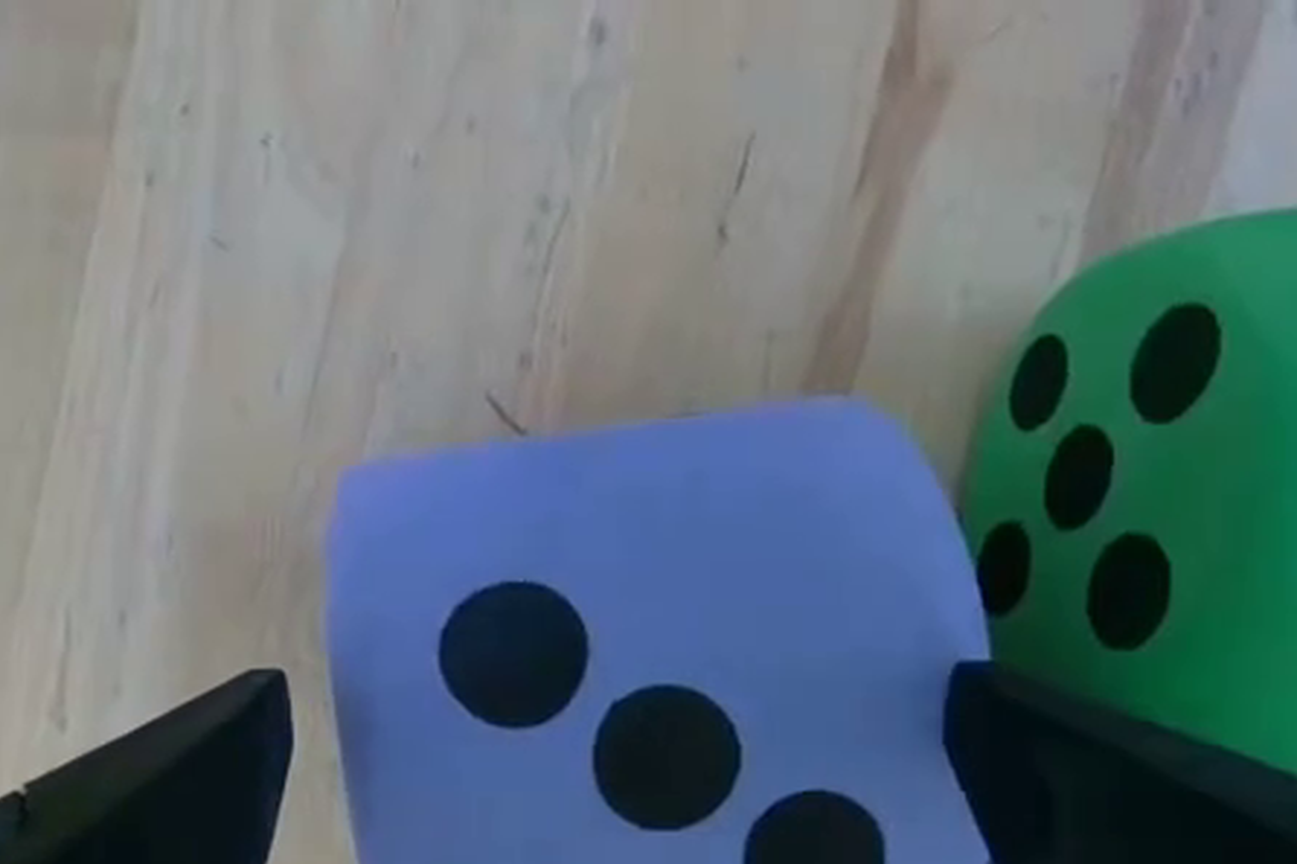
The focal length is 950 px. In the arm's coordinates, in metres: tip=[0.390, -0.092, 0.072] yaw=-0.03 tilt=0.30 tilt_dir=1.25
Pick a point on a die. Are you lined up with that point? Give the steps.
Die: pixel (655, 612)
Where the gripper would land: (618, 698)
Offset right in the image ≈ 0.004 m
Offset up in the image ≈ 0.010 m
Image right, in the arm's axes = (cos(yaw), sin(yaw)) = (cos(-0.03), sin(-0.03)) = (1.000, -0.030)
Image up, in the arm's axes = (-sin(yaw), cos(yaw)) = (0.030, 1.000)
Move = offset right · image right + offset up · image up = 0.004 · (1.000, -0.030) + 0.010 · (0.030, 1.000) = (0.004, 0.010) m
Target = tip + move = (0.390, -0.092) + (0.004, 0.010) = (0.394, -0.082) m
Length of the move = √(0.004² + 0.010²) = 0.011 m
Lined up (within 0.02 m)? 0.011 < 0.02, so yes
